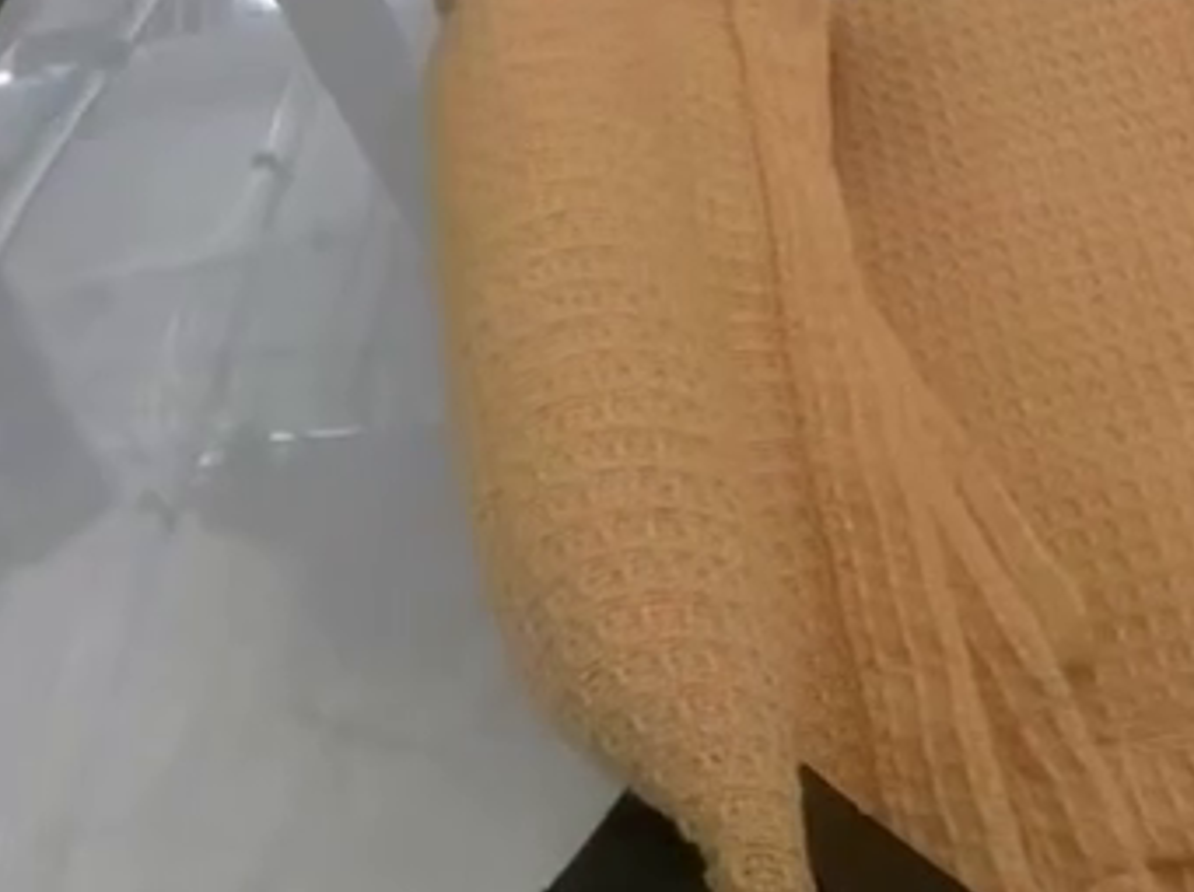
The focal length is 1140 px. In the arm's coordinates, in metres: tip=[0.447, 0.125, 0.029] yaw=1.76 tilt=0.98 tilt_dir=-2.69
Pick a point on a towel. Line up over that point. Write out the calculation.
Towel: at (747, 799)
Where the gripper would land: (748, 803)
Error right in the image ≈ 0.005 m
Error up in the image ≈ -0.008 m
Image right, in the arm's axes = (cos(yaw), sin(yaw)) = (cos(1.76), sin(1.76)) = (-0.188, 0.982)
Image up, in the arm's axes = (-sin(yaw), cos(yaw)) = (-0.982, -0.188)
Move = error right × image right + error up × image up = 0.005 × (-0.188, 0.982) + (-0.008) × (-0.982, -0.188) = (0.007, 0.006) m
Target = tip + move = (0.447, 0.125) + (0.007, 0.006) = (0.454, 0.131) m
Distance to move = √(0.007² + 0.006²) = 0.009 m
Already lined up (within 0.02 m)? 0.009 < 0.02, so yes
